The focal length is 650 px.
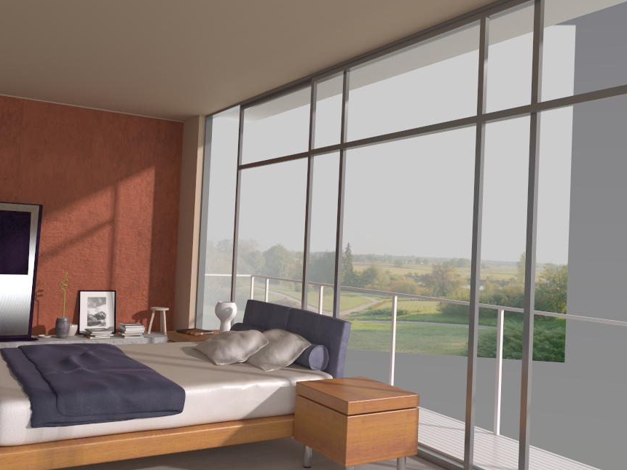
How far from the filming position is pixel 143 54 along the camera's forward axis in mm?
5855

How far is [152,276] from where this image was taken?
8.73 metres

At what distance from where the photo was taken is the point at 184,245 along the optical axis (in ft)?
28.5

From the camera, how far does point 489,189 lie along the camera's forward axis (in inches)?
961

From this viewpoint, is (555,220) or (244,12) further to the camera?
(555,220)

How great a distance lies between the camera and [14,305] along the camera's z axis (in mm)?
7437

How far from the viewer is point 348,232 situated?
25119mm

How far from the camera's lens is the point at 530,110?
3.95m

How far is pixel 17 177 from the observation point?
7867mm

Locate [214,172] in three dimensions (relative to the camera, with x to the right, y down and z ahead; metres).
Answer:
(-3.97, -2.50, 25.96)

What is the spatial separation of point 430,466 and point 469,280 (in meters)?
20.6

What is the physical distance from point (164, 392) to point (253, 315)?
83.7 inches

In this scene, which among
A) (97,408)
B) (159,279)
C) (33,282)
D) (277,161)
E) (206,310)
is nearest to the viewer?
(97,408)

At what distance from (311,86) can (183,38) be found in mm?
1394

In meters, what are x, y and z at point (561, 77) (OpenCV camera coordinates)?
(9.34, -5.95, 24.16)

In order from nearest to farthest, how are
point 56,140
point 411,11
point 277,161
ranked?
point 411,11 < point 277,161 < point 56,140

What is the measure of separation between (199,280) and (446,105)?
60.5ft

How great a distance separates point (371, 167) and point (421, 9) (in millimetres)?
20728

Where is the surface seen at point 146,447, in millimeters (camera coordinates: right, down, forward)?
(-1000, 1274, 3905)

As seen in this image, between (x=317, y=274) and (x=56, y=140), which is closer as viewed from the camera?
(x=56, y=140)

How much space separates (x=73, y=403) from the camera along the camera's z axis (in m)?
3.72

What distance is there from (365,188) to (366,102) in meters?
3.37

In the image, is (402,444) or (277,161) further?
(277,161)
